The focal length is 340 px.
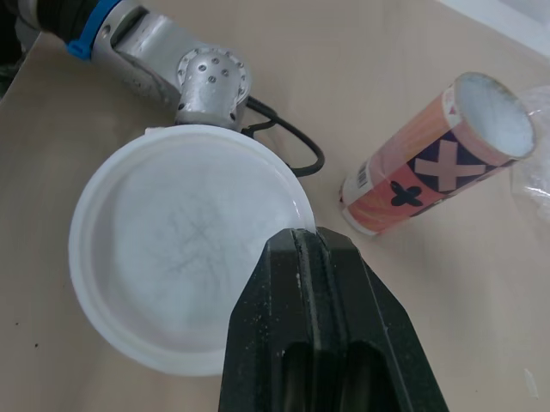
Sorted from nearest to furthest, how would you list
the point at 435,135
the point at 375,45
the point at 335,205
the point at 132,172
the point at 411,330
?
the point at 411,330 → the point at 132,172 → the point at 435,135 → the point at 335,205 → the point at 375,45

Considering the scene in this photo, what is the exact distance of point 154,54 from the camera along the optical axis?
9.55 inches

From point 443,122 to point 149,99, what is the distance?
238 millimetres

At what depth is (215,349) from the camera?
99 mm

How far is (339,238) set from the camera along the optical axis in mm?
81

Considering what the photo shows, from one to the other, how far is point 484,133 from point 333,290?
0.196m

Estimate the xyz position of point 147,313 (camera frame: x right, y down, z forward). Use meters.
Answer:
(-0.038, 0.032, 0.099)

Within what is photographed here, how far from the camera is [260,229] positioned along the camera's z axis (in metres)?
0.109

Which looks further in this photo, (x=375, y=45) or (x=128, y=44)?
(x=375, y=45)

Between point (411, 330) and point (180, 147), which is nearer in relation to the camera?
point (411, 330)

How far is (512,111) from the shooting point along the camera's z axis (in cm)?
22.6

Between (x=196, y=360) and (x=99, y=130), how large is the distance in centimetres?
23.5

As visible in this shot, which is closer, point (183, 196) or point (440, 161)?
point (183, 196)

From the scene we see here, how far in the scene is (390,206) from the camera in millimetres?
275

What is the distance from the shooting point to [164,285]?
104mm

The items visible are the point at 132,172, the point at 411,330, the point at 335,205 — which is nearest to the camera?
the point at 411,330

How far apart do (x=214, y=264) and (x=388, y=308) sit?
0.199 ft

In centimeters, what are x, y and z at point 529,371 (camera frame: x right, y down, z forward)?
(24.9, 16.1, 32.6)

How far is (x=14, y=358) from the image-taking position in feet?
0.646

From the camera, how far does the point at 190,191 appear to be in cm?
10.7

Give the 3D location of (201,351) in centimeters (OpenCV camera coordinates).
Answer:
(-2.2, 4.2, 9.9)

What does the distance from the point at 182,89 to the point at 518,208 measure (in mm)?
421

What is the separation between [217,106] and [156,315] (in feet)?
0.567
